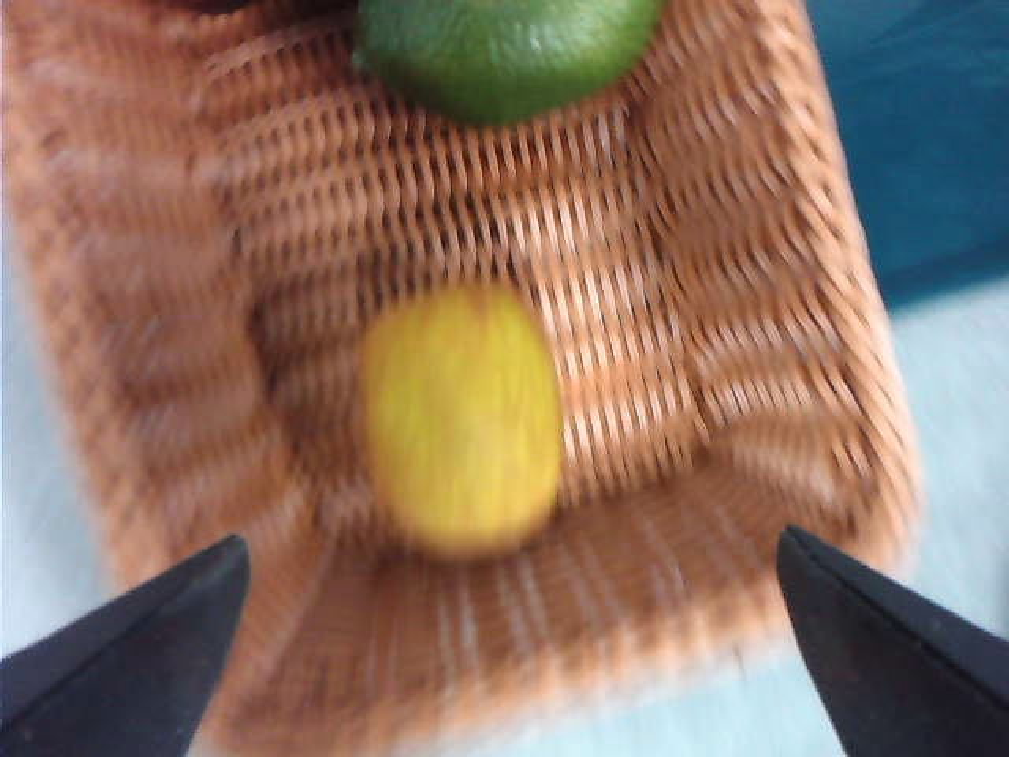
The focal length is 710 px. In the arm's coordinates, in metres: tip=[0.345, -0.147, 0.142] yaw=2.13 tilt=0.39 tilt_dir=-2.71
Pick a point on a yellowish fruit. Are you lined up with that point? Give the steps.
Yellowish fruit: pixel (461, 417)
Where the gripper would land: (508, 500)
Gap right in the image ≈ -0.012 m
Gap up in the image ≈ 0.022 m
Image right, in the arm's axes = (cos(yaw), sin(yaw)) = (cos(2.13), sin(2.13)) = (-0.531, 0.848)
Image up, in the arm's axes = (-sin(yaw), cos(yaw)) = (-0.848, -0.531)
Move = gap right × image right + gap up × image up = -0.012 × (-0.531, 0.848) + 0.022 × (-0.848, -0.531) = (-0.012, -0.022) m
Goal = tip + move = (0.345, -0.147) + (-0.012, -0.022) = (0.333, -0.169) m
Length of the move = √((-0.012)² + (-0.022)²) = 0.025 m
Lined up (within 0.02 m)? 0.025 ≥ 0.02, so no
